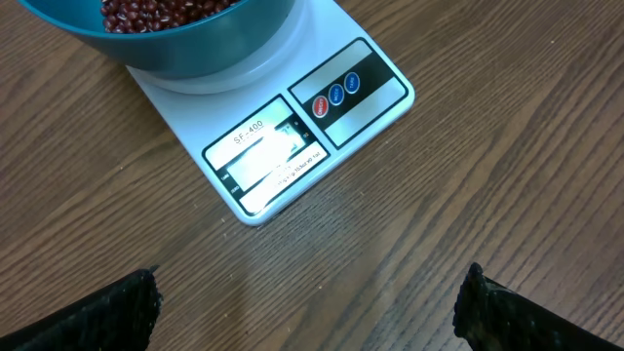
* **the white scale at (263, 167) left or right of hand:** Left
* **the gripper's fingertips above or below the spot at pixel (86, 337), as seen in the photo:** Above
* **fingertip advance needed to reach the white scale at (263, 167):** 12.0 cm
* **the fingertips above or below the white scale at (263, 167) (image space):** Below
